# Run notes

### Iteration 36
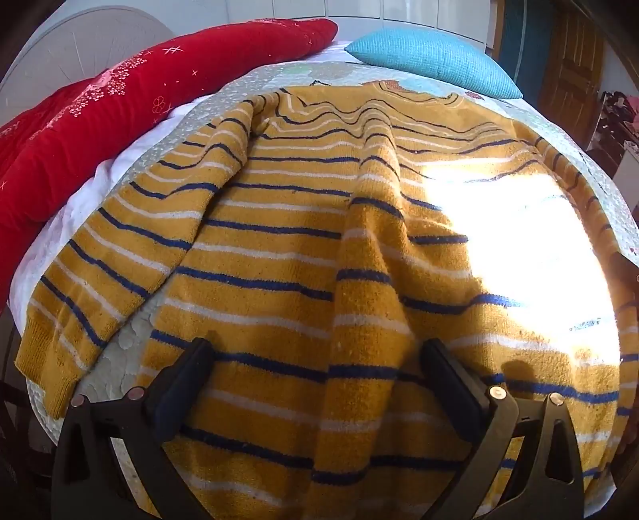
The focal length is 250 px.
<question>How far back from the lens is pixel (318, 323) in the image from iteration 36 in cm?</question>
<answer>10.6</answer>

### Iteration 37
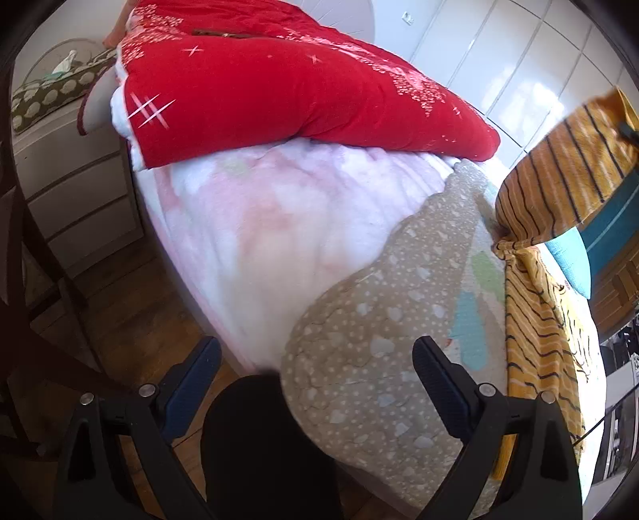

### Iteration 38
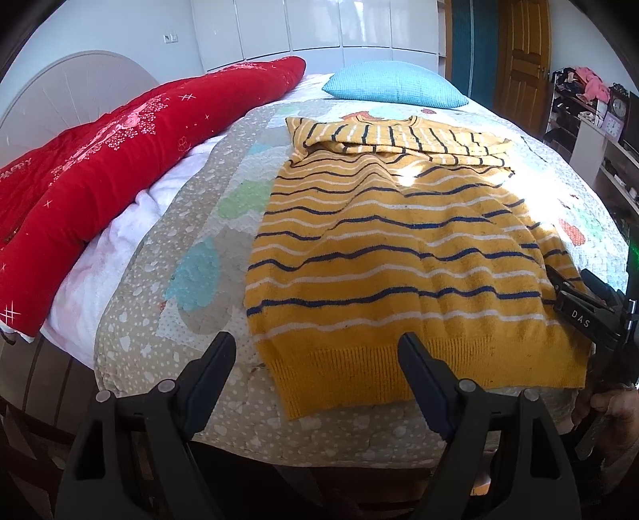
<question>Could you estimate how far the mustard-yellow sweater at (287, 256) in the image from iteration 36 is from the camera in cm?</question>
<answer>13.0</answer>

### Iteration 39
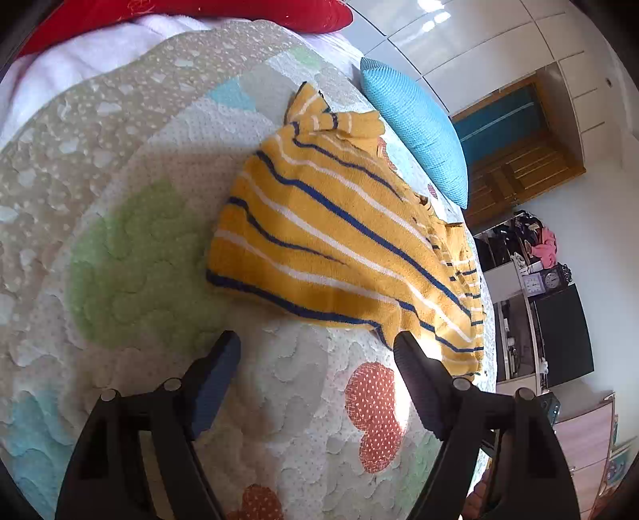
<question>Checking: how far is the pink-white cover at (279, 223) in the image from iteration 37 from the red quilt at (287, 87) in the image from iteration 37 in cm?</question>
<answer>13.6</answer>

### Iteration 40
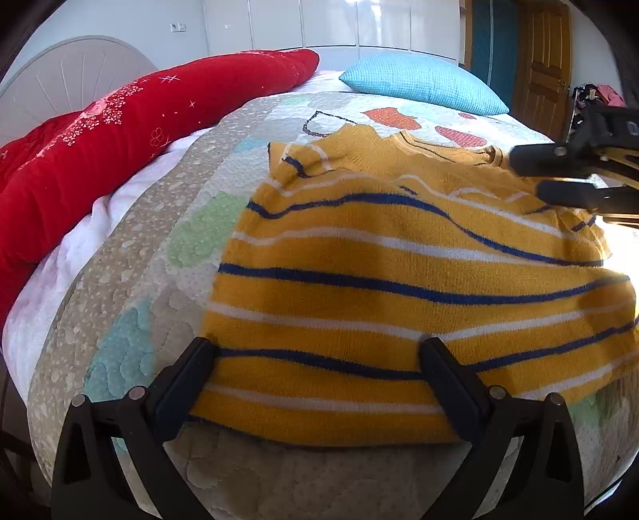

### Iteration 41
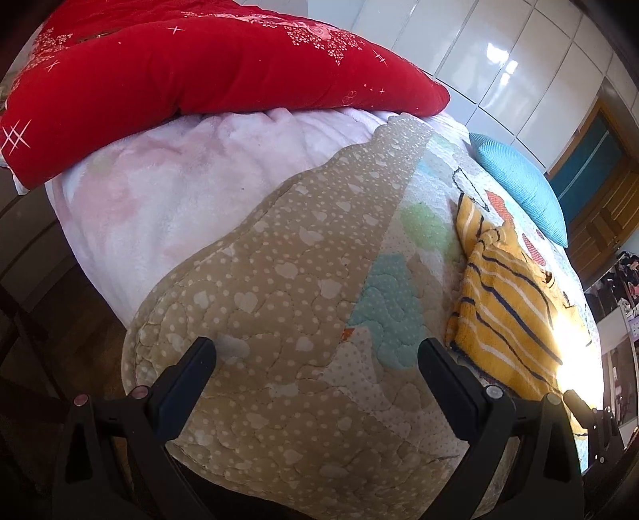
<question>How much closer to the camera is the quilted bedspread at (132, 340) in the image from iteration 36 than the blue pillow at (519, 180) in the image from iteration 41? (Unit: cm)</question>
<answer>37.2</answer>
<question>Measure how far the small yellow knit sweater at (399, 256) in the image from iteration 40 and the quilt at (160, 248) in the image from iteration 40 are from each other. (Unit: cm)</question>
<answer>16.9</answer>
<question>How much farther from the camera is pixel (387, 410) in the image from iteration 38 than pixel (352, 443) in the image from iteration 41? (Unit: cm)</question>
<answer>3.6</answer>
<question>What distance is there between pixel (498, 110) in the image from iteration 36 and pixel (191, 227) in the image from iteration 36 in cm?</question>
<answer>52.7</answer>
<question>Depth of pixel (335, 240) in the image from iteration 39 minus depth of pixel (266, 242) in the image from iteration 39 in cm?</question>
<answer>2.3</answer>
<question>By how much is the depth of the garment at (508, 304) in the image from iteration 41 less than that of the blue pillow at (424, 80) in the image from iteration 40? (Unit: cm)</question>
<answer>22.4</answer>
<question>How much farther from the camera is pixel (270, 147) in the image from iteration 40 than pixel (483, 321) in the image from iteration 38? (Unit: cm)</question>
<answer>6.0</answer>
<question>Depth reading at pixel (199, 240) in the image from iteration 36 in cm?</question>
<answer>13.9</answer>
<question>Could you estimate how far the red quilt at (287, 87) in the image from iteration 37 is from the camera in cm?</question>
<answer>18.8</answer>
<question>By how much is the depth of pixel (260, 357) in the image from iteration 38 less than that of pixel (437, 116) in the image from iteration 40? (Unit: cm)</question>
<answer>20.9</answer>
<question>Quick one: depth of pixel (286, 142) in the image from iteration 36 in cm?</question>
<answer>20.1</answer>
